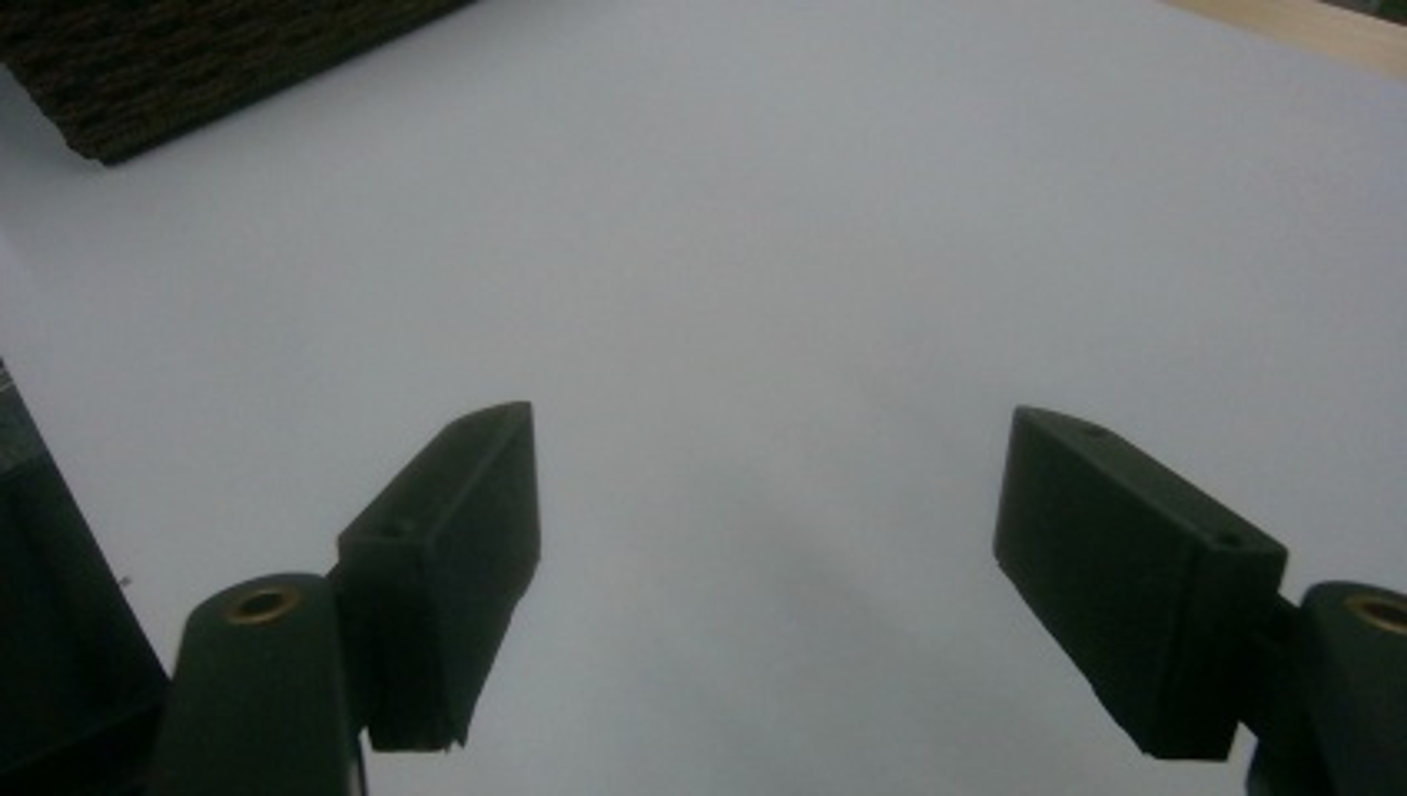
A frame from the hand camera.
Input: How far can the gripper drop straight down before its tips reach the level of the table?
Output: Roughly 97 mm
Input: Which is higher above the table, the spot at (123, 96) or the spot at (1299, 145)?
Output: The spot at (123, 96)
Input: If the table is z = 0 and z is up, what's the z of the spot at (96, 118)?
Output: Roughly 20 mm
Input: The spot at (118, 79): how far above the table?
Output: Roughly 31 mm
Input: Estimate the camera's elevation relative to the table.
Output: Roughly 193 mm
